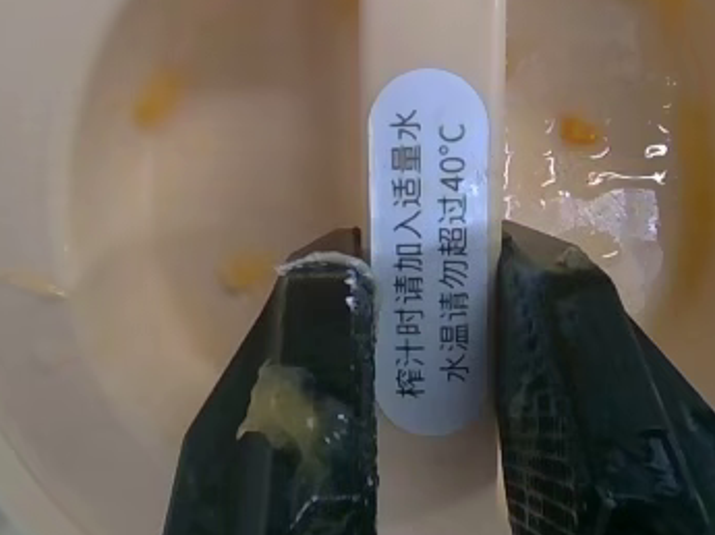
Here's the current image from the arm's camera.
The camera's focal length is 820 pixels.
the white label grasp width (inches): 0.5
camera range to the white label (inches): 3.6
the white label length (inches): 1.7
